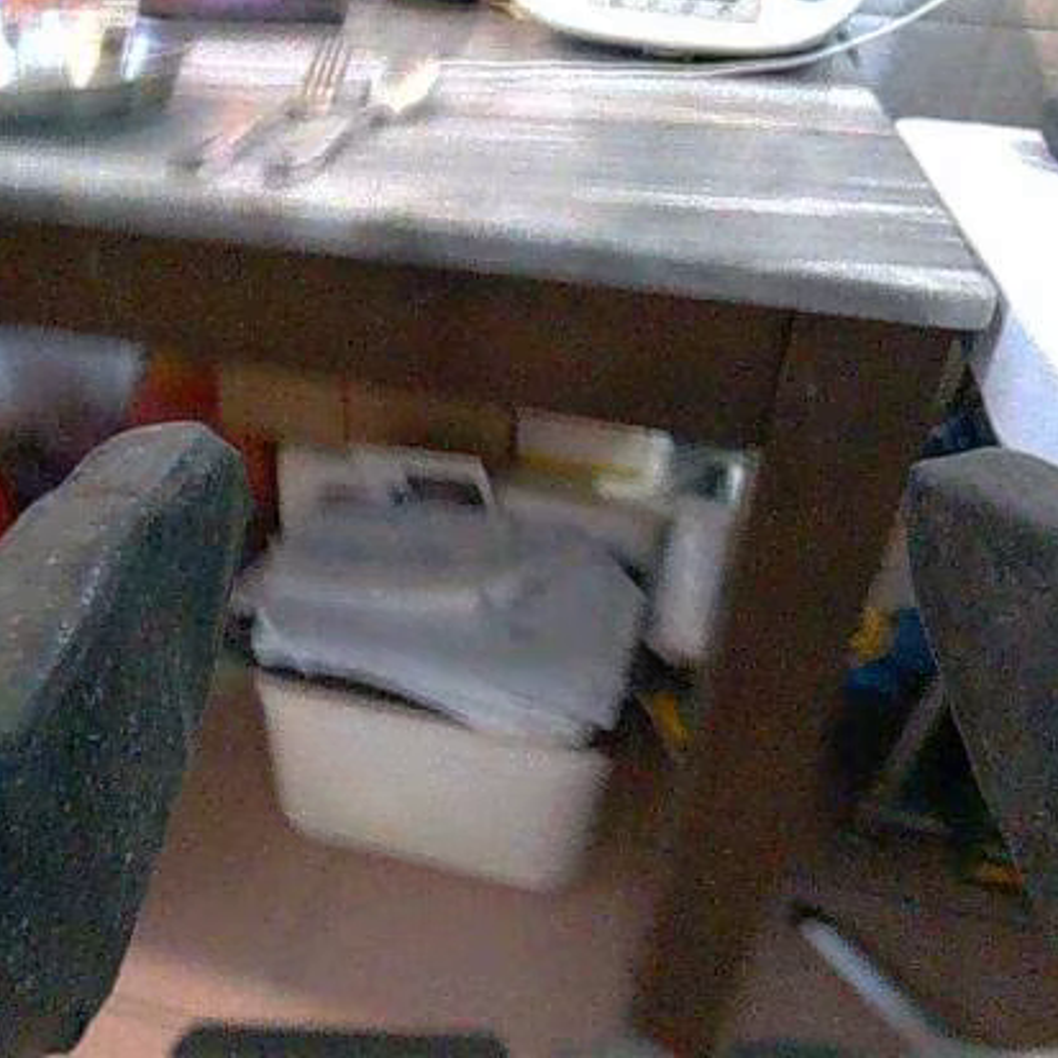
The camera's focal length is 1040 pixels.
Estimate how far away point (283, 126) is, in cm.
52.4
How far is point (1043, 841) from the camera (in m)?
0.08
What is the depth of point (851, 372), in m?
0.41
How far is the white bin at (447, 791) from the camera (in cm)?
93.5
